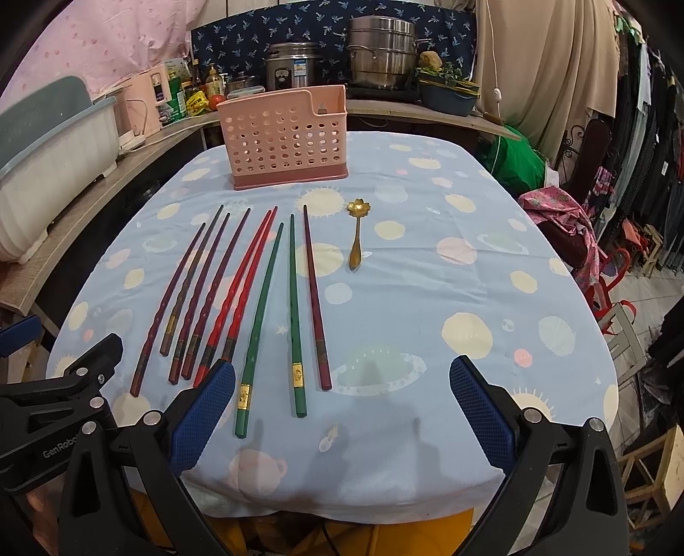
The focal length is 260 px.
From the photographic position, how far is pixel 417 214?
32.1cm

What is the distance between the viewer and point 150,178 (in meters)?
0.584

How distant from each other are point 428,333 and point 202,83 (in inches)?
54.30

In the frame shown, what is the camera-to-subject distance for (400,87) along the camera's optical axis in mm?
802

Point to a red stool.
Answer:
(616, 274)

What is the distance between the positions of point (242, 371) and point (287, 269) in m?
0.114

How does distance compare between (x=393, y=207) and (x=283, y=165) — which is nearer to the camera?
(x=393, y=207)

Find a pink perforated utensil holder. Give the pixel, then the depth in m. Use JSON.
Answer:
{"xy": [284, 137], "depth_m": 0.333}

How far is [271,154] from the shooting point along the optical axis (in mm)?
346

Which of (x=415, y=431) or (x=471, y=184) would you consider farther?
(x=471, y=184)

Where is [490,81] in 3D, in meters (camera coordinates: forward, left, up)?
(0.825, -0.698, 0.978)

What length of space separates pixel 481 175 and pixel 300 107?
0.350 meters

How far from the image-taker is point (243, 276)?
256 millimetres

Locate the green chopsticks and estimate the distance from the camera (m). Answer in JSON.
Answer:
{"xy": [293, 308], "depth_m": 0.224}

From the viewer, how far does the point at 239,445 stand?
149mm

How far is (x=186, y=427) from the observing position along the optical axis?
0.065 meters

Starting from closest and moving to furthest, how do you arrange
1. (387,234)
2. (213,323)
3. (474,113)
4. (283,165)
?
(213,323) < (387,234) < (283,165) < (474,113)

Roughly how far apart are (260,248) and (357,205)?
0.443 ft

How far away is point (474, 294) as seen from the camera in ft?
0.772

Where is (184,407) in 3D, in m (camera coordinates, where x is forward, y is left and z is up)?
(0.070, 0.053, -0.040)

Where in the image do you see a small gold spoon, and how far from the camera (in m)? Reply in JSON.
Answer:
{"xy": [357, 233], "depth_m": 0.297}
